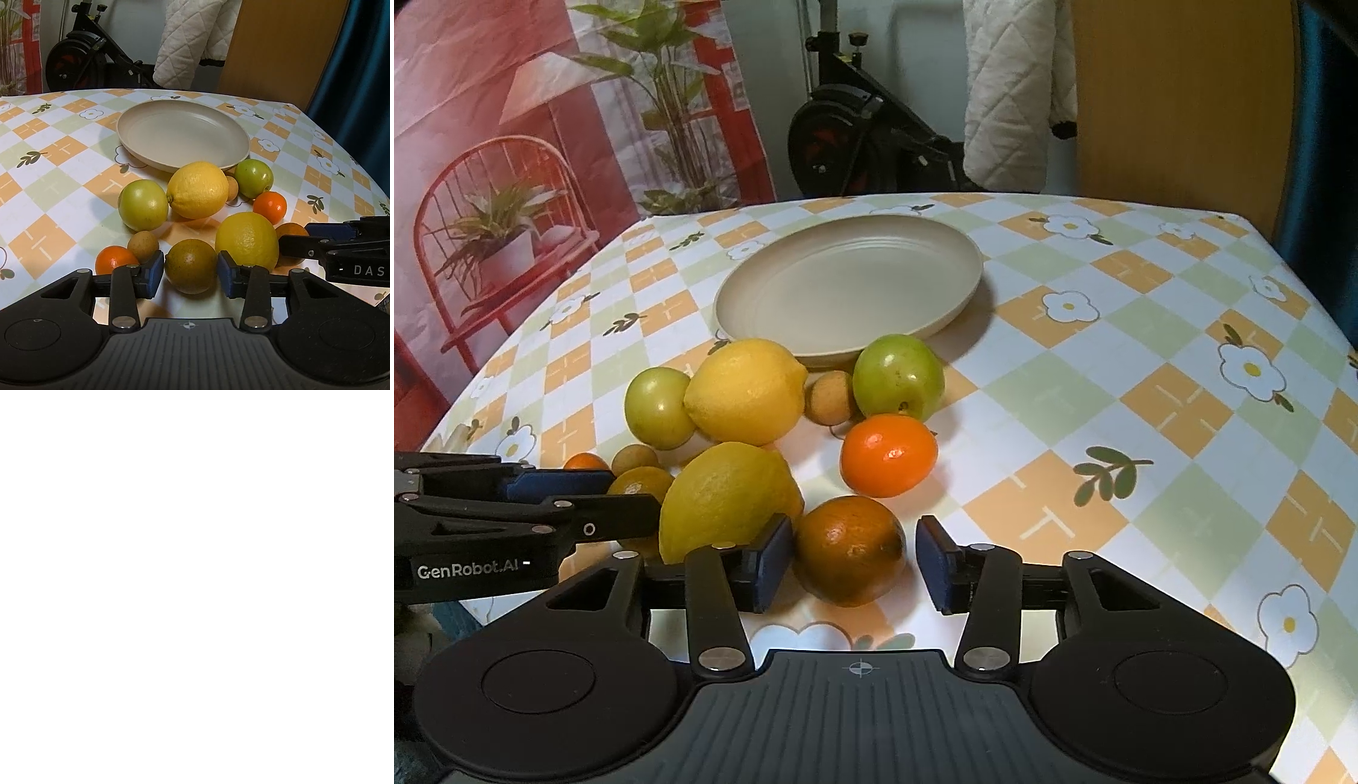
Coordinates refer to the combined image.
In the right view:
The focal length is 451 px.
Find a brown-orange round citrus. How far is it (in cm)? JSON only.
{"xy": [849, 549], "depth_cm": 14.6}
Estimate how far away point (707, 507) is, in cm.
16.7
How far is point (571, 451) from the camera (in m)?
0.28
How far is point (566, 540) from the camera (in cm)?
13.1
